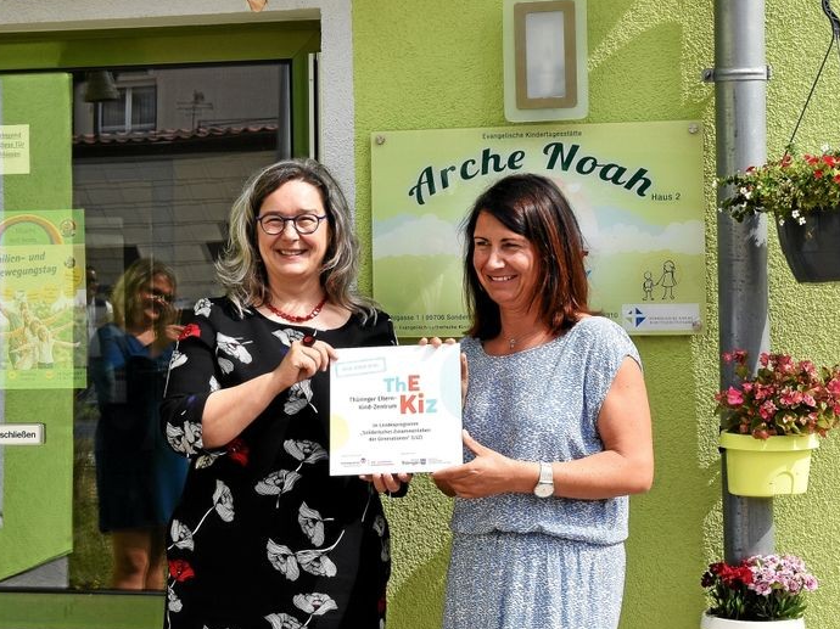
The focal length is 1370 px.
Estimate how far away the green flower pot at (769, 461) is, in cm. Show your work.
Opposite edges: (720, 443), (819, 446)
Physical span ~ 24.7 cm
Span in pixels = sqrt((819 - 720)**2 + (446 - 443)**2) = 99 px
Distance = focal length * physical span / span in pixels = 1370 * 24.7 / 99 = 341.8 cm
